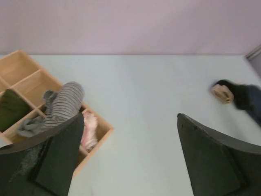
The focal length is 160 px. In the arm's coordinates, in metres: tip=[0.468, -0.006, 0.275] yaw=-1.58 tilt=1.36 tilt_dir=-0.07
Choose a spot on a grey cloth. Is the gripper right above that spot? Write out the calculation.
Grey cloth: at (30, 127)
Going straight down, the gripper lands at: (101, 156)
Offset right in the image ≈ -0.153 m
Offset up in the image ≈ 0.046 m
Image right, in the arm's axes = (cos(yaw), sin(yaw)) = (cos(-1.58), sin(-1.58)) = (-0.009, -1.000)
Image up, in the arm's axes = (-sin(yaw), cos(yaw)) = (1.000, -0.009)
Move = offset right · image right + offset up · image up = -0.153 · (-0.009, -1.000) + 0.046 · (1.000, -0.009) = (0.047, 0.153) m
Target = tip + move = (0.468, -0.006) + (0.047, 0.153) = (0.515, 0.147) m
Distance to move = √(0.047² + 0.153²) = 0.160 m
Lined up (within 0.02 m)? 0.160 ≥ 0.02, so no
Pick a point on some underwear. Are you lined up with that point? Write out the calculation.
Underwear: at (66, 104)
Going straight down, the gripper lands at: (101, 156)
Offset right in the image ≈ -0.087 m
Offset up in the image ≈ 0.083 m
Image right, in the arm's axes = (cos(yaw), sin(yaw)) = (cos(-1.58), sin(-1.58)) = (-0.009, -1.000)
Image up, in the arm's axes = (-sin(yaw), cos(yaw)) = (1.000, -0.009)
Move = offset right · image right + offset up · image up = -0.087 · (-0.009, -1.000) + 0.083 · (1.000, -0.009) = (0.084, 0.086) m
Target = tip + move = (0.468, -0.006) + (0.084, 0.086) = (0.552, 0.080) m
Distance to move = √(0.084² + 0.086²) = 0.120 m
Lined up (within 0.02 m)? 0.120 ≥ 0.02, so no
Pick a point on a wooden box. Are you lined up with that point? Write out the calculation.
Wooden box: at (16, 67)
Going straight down, the gripper lands at: (101, 156)
Offset right in the image ≈ -0.233 m
Offset up in the image ≈ 0.201 m
Image right, in the arm's axes = (cos(yaw), sin(yaw)) = (cos(-1.58), sin(-1.58)) = (-0.009, -1.000)
Image up, in the arm's axes = (-sin(yaw), cos(yaw)) = (1.000, -0.009)
Move = offset right · image right + offset up · image up = -0.233 · (-0.009, -1.000) + 0.201 · (1.000, -0.009) = (0.203, 0.231) m
Target = tip + move = (0.468, -0.006) + (0.203, 0.231) = (0.671, 0.225) m
Distance to move = √(0.203² + 0.231²) = 0.308 m
Lined up (within 0.02 m)? 0.308 ≥ 0.02, so no
